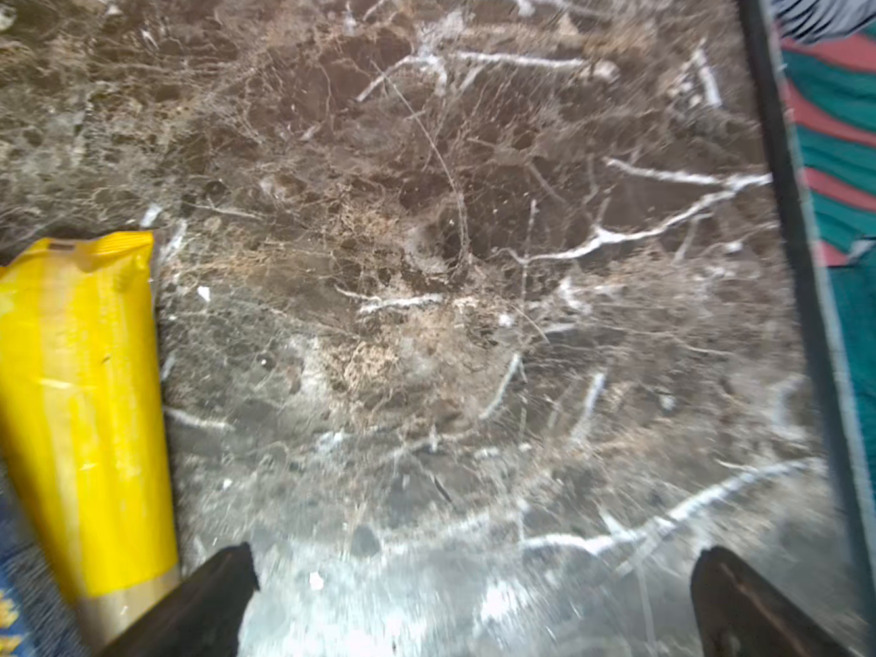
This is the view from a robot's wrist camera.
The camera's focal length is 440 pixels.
Measured from the fingertips, the yellow packet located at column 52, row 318 is 23.0 cm away.
